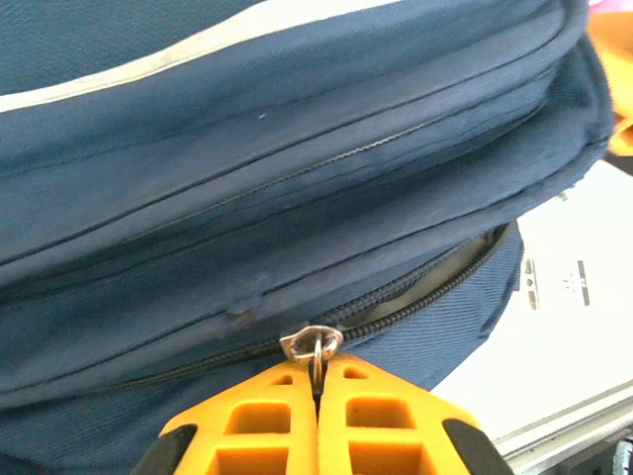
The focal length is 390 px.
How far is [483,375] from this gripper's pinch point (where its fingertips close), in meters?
0.27

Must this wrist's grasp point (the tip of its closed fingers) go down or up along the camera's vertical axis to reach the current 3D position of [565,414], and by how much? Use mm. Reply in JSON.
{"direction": "down", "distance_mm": 128}

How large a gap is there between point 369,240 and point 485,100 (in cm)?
5.1

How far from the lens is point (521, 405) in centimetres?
32.5

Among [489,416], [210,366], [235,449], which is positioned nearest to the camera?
[235,449]

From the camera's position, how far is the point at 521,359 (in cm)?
33.6

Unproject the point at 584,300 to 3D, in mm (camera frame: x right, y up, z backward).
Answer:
(282, -65, -399)

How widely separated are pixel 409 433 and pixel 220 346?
5.5 cm

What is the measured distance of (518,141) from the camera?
11.0cm

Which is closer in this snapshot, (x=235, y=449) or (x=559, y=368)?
(x=235, y=449)

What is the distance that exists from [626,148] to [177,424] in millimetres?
163

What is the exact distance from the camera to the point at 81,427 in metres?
0.10

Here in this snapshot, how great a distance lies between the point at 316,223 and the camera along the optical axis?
0.10m

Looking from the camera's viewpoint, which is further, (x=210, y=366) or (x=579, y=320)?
(x=579, y=320)

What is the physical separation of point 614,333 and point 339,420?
19.19 inches

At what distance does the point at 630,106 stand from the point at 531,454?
306mm

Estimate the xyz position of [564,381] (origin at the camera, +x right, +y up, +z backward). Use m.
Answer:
(0.236, -0.135, -0.360)

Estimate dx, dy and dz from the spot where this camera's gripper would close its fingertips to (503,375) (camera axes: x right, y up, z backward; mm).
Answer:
(157, -80, -228)

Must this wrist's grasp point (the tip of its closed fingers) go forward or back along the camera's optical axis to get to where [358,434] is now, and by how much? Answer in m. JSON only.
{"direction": "back", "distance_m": 0.034}

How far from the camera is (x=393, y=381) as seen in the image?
0.08 meters

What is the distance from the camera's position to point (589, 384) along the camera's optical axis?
379 mm

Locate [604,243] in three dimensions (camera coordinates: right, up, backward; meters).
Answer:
(0.338, -0.007, -0.444)

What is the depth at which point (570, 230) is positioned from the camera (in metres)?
0.41

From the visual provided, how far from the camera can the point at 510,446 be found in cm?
31.1

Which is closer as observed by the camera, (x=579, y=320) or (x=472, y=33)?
(x=472, y=33)

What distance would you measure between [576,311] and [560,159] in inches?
14.13

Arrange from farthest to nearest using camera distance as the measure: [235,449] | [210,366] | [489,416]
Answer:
1. [489,416]
2. [210,366]
3. [235,449]
